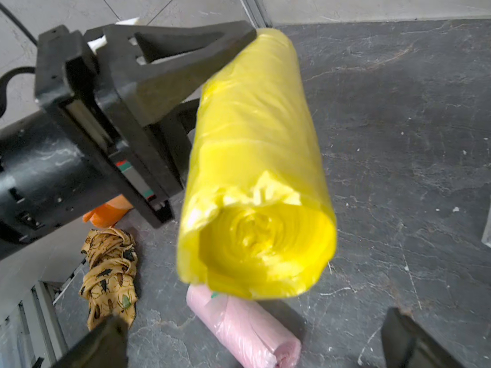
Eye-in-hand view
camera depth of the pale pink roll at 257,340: 0.277 m
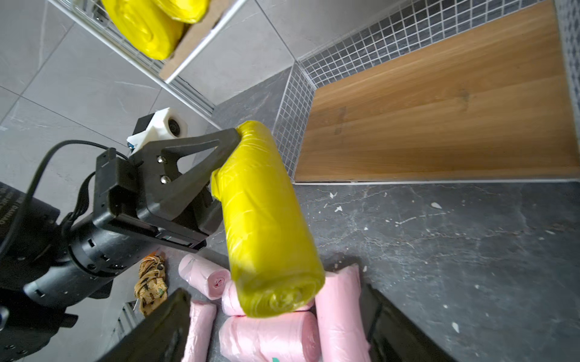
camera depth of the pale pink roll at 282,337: 0.233 m
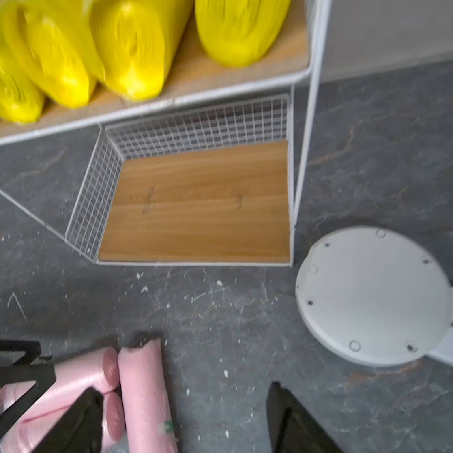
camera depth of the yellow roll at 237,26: 0.144 m
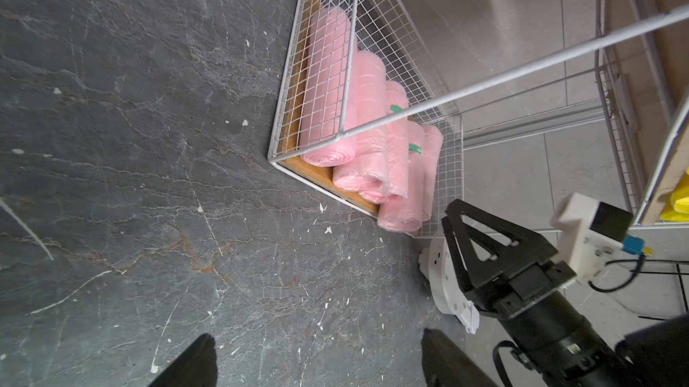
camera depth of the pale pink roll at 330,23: 0.245 m
